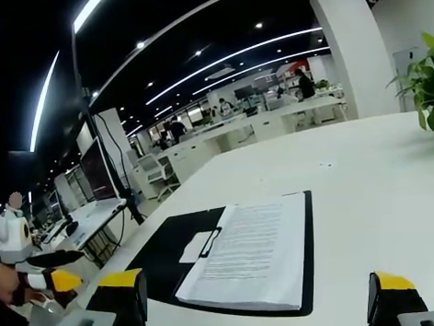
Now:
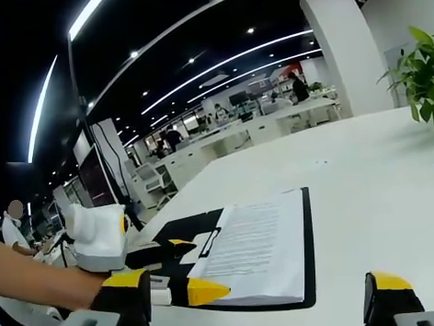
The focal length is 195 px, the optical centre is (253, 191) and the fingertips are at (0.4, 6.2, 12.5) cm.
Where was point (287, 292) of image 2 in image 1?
[285, 299]
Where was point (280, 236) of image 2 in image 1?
[281, 240]
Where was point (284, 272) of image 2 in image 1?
[283, 278]
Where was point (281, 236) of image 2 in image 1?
[282, 240]
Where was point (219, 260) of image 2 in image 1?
[218, 262]
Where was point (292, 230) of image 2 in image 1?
[293, 235]
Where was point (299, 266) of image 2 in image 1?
[298, 273]
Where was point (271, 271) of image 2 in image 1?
[271, 276]
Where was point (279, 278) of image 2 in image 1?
[278, 284]
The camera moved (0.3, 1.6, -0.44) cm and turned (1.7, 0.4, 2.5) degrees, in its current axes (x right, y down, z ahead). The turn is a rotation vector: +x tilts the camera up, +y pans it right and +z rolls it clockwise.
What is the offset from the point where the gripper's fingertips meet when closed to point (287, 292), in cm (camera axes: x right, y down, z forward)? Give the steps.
In image 1: (285, 299)
Lens distortion: too large to triangulate
Estimated depth ~ 22.9 cm
Right of the camera ~ 4.5 cm
Down from the camera ~ 13.3 cm
From the fingertips = (right, down, depth) - fingertips = (4.5, 13.3, 22.9) - (0.4, 6.2, 12.5) = (4.1, 7.1, 10.4) cm
If I closed now, would that point be between the fingertips? no
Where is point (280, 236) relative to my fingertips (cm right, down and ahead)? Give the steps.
In image 1: (281, 240)
Lens distortion: small
With the camera's turn undone = (281, 240) rotated by (-1.7, -0.4, -2.5) degrees = (282, 245)
Disparity in y = 245 - 236 = 9 px, too small to triangulate
Estimated depth ~ 34.4 cm
Right of the camera ~ 5.0 cm
Down from the camera ~ 8.2 cm
From the fingertips = (right, down, depth) - fingertips = (5.0, 8.2, 34.4) - (0.4, 6.2, 12.5) = (4.6, 2.0, 21.9) cm
If I closed now, would that point be between the fingertips? no
